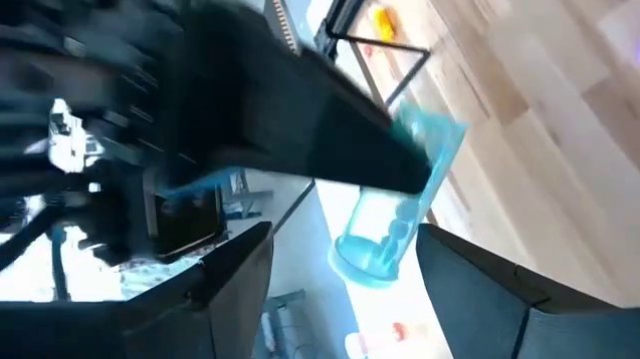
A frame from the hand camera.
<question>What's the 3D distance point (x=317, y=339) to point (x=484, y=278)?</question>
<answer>About 3277 mm</answer>
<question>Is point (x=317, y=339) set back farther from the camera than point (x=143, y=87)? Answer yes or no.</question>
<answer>Yes</answer>
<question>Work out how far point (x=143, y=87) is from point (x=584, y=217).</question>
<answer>About 405 mm</answer>
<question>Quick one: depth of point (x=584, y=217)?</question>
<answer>About 330 mm</answer>
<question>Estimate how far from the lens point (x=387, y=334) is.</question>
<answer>About 362 mm</answer>
